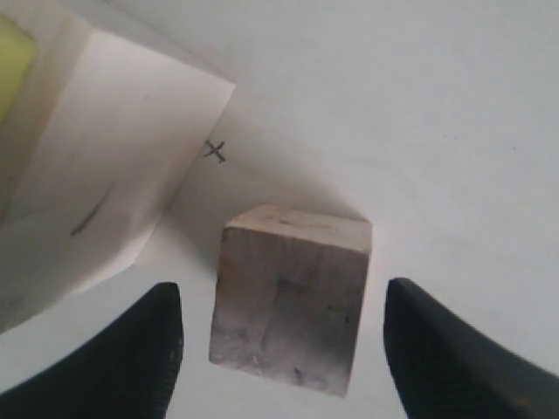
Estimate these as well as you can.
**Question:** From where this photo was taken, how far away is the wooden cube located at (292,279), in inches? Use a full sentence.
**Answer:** Measured from the camera, the wooden cube located at (292,279) is 4.4 inches away.

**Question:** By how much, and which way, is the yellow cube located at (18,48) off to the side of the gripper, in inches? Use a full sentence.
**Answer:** Centering the tool tip on the yellow cube located at (18,48) calls for a sideways translation of 1.8 inches left.

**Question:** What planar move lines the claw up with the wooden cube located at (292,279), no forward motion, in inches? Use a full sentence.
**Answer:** To aim the arm at the wooden cube located at (292,279), jog it 0.1 inches right and 0.5 inches up.

